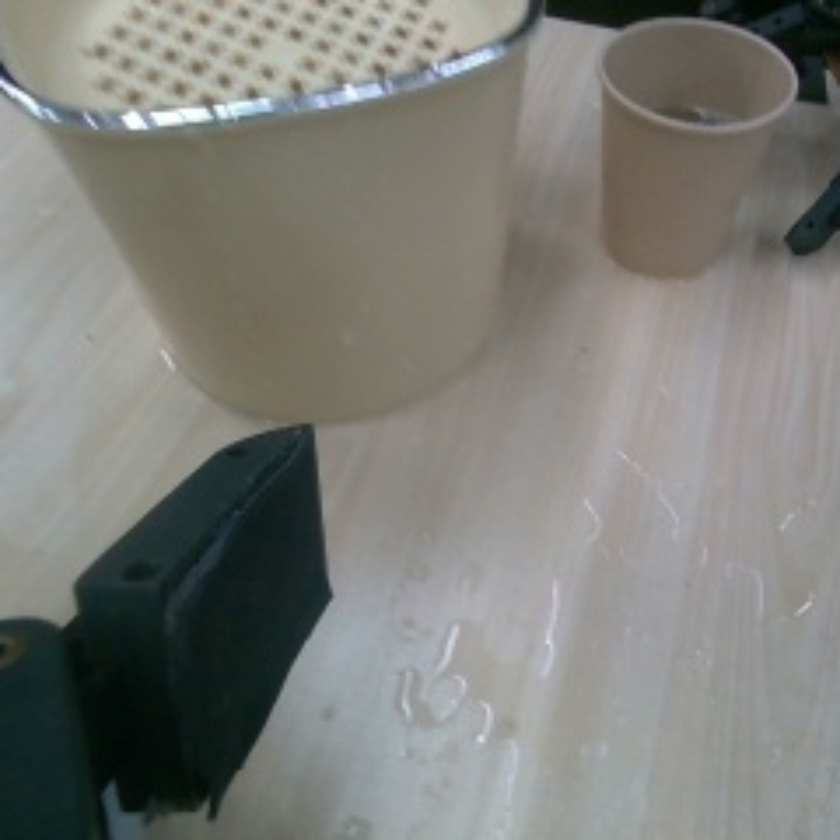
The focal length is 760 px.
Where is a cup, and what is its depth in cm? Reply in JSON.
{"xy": [694, 78], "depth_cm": 31.1}
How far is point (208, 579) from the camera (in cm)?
6.2
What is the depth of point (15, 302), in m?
0.303
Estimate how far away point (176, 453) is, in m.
0.267
